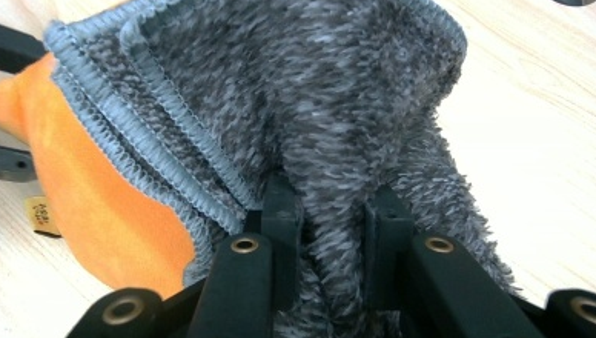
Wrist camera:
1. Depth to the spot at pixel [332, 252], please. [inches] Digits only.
3.2
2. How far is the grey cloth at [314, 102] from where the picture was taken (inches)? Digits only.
3.4
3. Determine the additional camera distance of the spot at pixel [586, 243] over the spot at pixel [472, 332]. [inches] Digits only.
5.5
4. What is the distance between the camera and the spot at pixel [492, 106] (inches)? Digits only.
8.5
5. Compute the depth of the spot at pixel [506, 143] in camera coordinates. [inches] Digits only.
8.2
